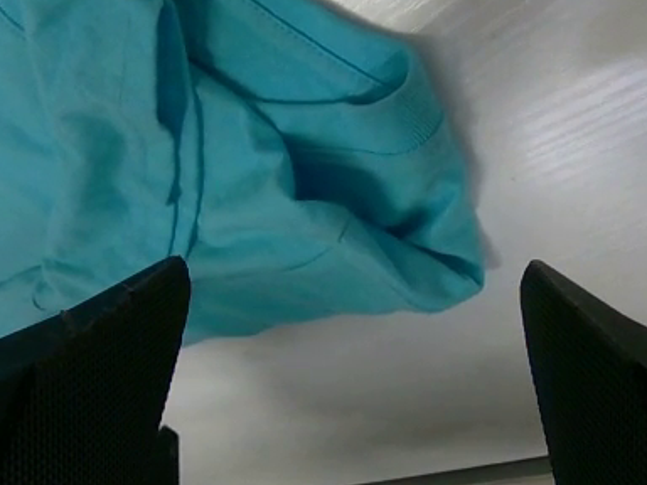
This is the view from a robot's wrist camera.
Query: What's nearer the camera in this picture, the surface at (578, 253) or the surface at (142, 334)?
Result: The surface at (142, 334) is nearer the lens.
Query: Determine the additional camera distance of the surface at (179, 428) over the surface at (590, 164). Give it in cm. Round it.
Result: It's 23 centimetres farther away.
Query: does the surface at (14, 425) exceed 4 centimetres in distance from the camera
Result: Yes
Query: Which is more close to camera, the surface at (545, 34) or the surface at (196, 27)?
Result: Pretty sure it's the surface at (545, 34).
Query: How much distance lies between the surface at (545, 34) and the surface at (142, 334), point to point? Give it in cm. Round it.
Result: Looks like 12 centimetres.
